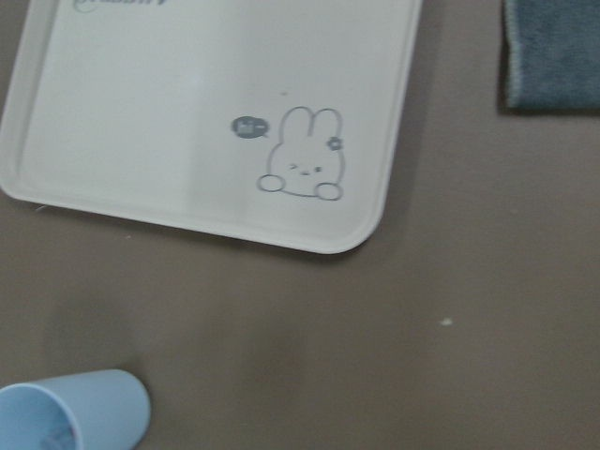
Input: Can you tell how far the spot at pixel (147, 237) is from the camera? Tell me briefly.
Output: I'd say 320 mm.
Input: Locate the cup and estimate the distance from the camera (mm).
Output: (81, 412), 236 mm
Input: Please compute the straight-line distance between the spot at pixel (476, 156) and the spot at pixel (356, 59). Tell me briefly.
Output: Roughly 104 mm.
